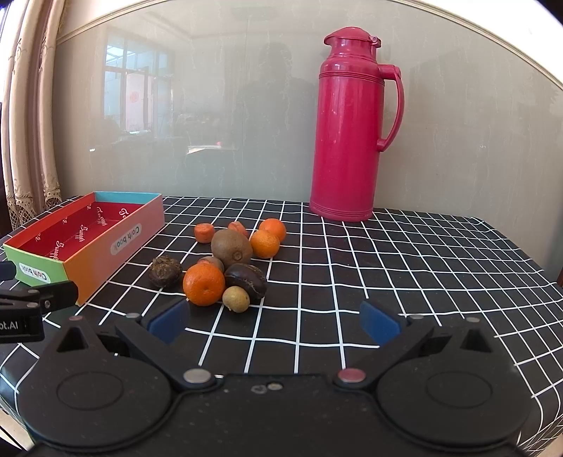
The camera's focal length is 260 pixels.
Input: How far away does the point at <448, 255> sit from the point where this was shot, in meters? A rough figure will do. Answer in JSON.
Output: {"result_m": 0.37}
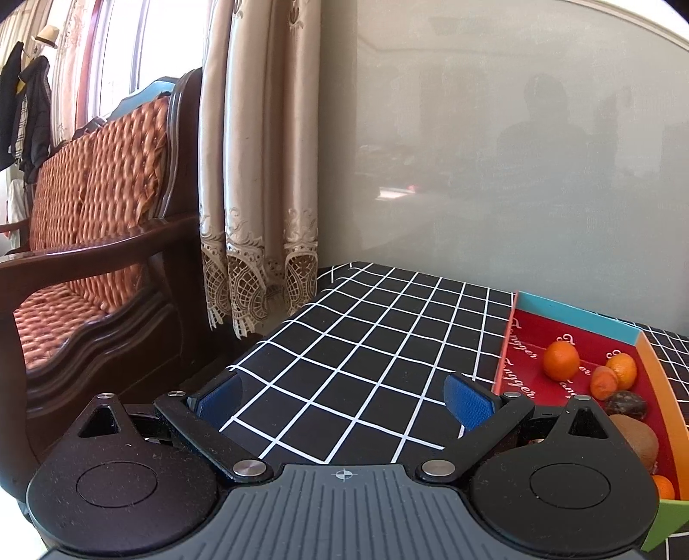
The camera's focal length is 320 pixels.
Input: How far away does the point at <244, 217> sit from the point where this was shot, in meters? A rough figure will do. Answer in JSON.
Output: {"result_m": 0.48}
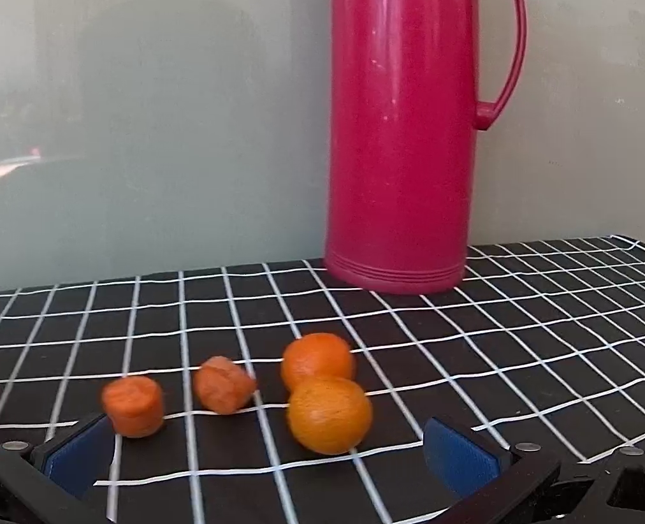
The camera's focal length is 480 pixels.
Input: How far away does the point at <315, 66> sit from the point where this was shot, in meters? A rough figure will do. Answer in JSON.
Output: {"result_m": 0.43}
